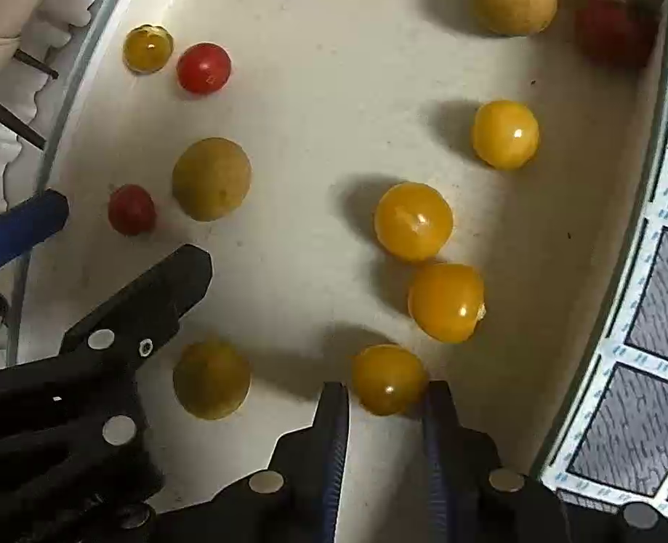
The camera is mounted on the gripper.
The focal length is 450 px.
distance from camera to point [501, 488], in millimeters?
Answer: ~68 millimeters
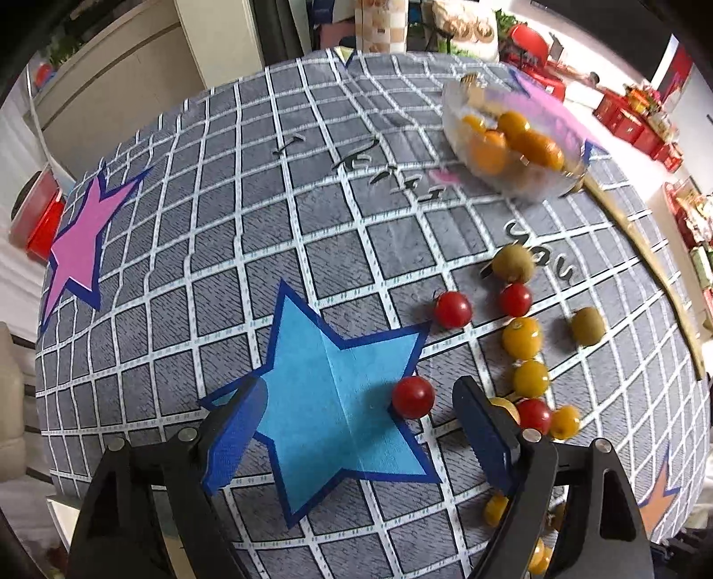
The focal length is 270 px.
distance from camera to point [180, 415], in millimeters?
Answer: ~129 millimeters
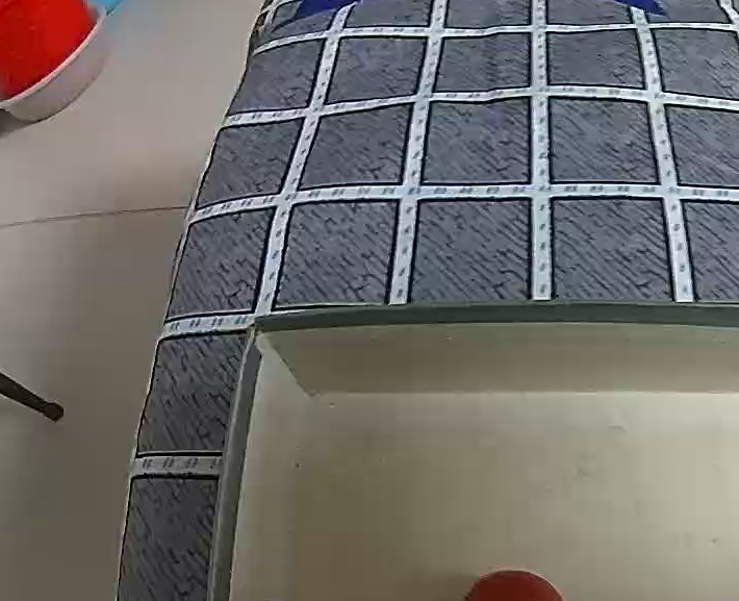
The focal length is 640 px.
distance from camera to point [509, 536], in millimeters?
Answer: ~134 millimeters
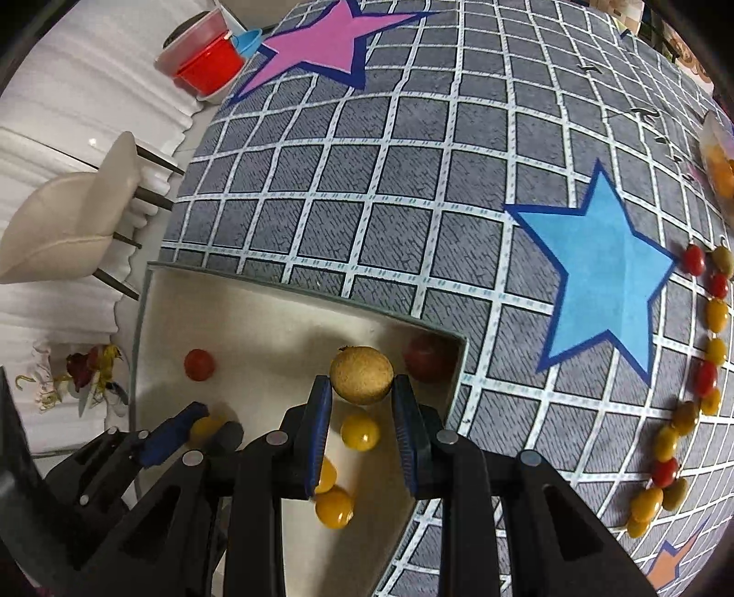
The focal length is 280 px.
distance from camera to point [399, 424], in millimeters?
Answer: ~91 millimeters
